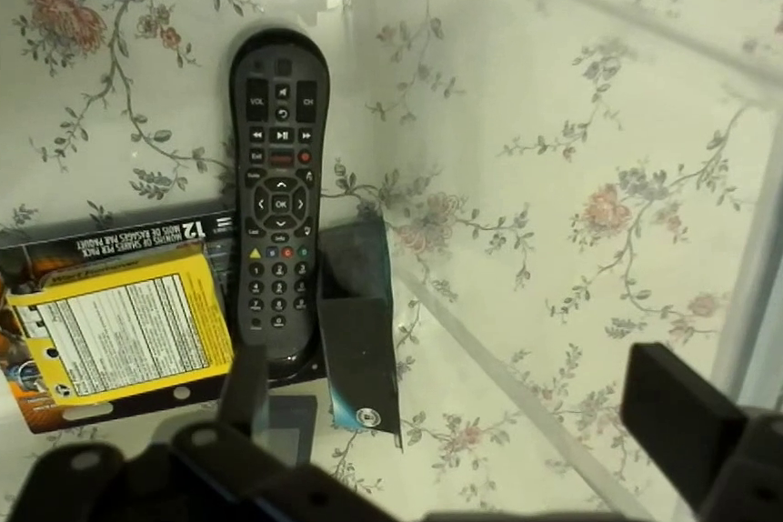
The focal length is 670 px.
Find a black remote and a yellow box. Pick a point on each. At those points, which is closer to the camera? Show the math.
Black remote: pixel (278, 82), depth ~ 34.0 cm
Yellow box: pixel (125, 327), depth ~ 37.7 cm
Comparison: 34.0 < 37.7
Answer: black remote
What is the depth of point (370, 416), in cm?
38.3
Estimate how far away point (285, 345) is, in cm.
39.7
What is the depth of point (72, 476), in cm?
10.2
